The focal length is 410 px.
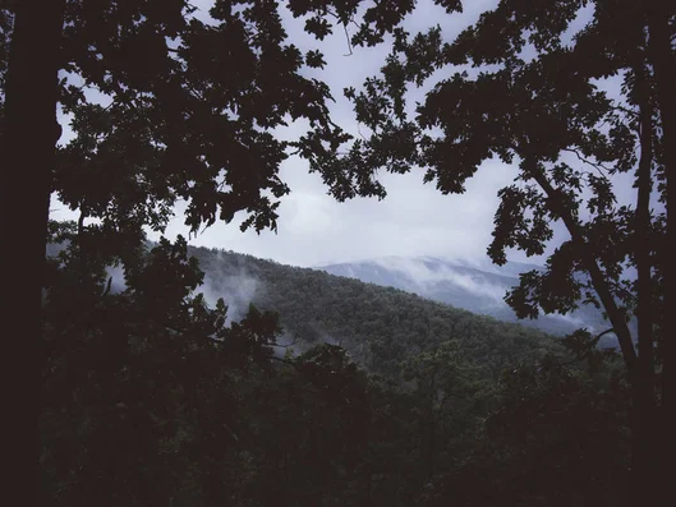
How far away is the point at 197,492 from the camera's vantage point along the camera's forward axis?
29.9 metres

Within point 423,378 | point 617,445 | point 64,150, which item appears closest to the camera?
point 64,150

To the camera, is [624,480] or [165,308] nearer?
[165,308]

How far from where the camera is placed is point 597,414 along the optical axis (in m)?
8.34

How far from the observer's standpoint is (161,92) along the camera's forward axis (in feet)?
13.1

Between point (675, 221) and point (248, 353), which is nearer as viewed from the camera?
point (248, 353)

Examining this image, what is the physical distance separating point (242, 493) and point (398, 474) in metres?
13.4

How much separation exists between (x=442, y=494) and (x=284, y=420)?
818 inches

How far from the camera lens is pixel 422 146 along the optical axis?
8219 mm

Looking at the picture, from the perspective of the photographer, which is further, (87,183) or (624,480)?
(624,480)

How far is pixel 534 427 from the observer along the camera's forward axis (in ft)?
28.2

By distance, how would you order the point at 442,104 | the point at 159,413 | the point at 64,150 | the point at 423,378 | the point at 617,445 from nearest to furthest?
the point at 159,413 < the point at 64,150 < the point at 442,104 < the point at 617,445 < the point at 423,378

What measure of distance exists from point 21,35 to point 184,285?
92.1 inches

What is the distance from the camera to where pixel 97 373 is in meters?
3.57

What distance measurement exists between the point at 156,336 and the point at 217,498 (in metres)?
1.68

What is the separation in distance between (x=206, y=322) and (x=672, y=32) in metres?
7.66

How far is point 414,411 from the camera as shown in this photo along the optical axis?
34980 millimetres

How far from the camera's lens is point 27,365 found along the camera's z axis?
2.98 metres

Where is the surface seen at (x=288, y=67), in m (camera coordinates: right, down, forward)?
(-0.47, -1.78, 3.90)

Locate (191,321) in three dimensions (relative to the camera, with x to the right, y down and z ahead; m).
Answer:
(-1.49, 0.69, 4.18)

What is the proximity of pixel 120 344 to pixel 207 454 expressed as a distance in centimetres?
130

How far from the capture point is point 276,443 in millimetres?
31922

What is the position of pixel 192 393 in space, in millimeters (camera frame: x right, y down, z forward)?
(-1385, 1338, 3929)
